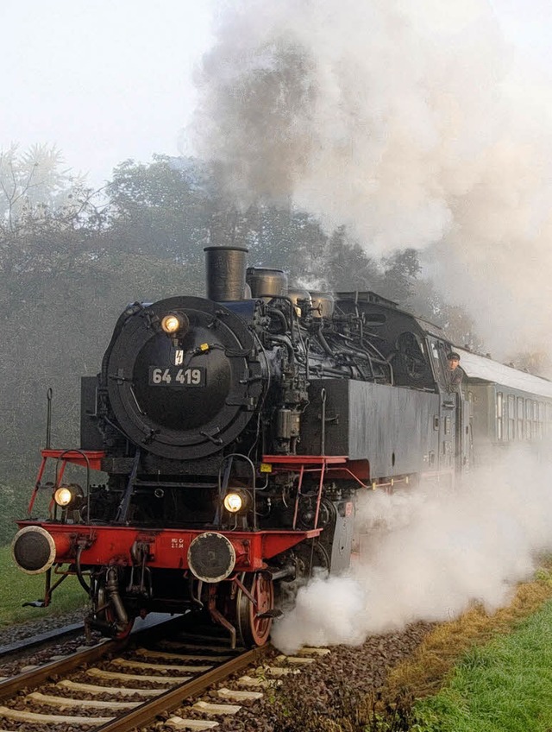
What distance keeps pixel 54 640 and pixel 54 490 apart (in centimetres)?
135

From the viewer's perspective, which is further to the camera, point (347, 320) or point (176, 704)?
point (347, 320)

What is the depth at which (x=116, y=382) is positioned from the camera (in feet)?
25.8

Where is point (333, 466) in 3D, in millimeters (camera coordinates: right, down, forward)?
(512, 896, 8156)

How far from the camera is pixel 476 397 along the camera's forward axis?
14.9m

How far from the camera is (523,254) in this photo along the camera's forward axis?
61.9 ft

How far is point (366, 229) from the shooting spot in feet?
50.9

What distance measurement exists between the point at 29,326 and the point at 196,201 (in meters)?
11.8

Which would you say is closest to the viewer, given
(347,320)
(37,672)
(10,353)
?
(37,672)

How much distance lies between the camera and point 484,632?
317 inches

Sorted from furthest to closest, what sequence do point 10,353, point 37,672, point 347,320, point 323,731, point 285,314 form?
1. point 10,353
2. point 347,320
3. point 285,314
4. point 37,672
5. point 323,731

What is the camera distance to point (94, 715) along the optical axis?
5.78 meters

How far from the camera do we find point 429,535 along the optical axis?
1083cm

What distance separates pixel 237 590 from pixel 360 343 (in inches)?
165

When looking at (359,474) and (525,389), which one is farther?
(525,389)

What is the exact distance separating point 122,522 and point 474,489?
769 centimetres

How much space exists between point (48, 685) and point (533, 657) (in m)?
3.57

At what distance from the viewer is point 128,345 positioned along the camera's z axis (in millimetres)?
7879

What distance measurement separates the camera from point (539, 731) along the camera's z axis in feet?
17.5

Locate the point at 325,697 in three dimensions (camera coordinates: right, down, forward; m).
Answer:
(0.33, 2.17, 6.00)

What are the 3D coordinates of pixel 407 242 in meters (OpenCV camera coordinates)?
(2.30, -2.16, 15.99)

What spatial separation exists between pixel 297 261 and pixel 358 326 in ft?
67.1

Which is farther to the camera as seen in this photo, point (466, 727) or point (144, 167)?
point (144, 167)
